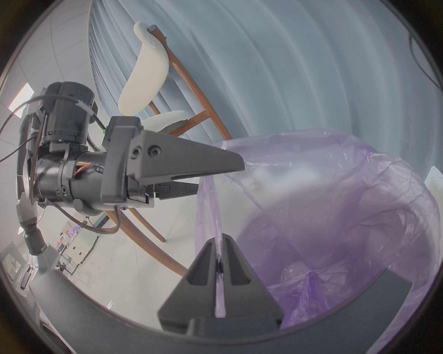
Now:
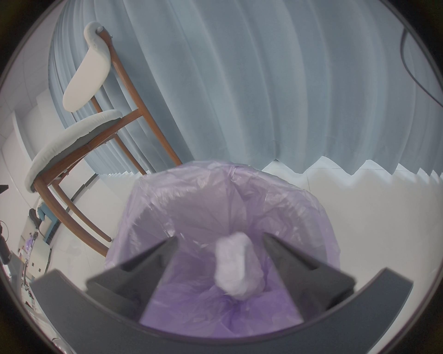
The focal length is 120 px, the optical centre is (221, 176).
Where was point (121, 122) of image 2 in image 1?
[187, 124]
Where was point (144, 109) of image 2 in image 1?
[211, 111]
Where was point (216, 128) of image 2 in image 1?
[291, 130]
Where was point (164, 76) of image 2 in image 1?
[234, 75]
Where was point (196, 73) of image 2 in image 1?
[267, 70]
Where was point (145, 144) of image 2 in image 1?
hidden
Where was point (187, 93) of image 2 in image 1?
[260, 92]
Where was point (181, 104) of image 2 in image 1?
[254, 105]
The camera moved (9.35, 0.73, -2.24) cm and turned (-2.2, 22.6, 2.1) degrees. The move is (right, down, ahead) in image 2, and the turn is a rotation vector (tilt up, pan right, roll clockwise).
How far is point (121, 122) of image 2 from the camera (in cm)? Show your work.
In image 1: (187, 124)
Lens distortion: too large to triangulate
Depth by eye ≈ 30.4 cm
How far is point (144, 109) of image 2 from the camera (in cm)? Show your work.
In image 1: (211, 111)
Lens distortion: too large to triangulate
Depth by eye ≈ 32.8 cm
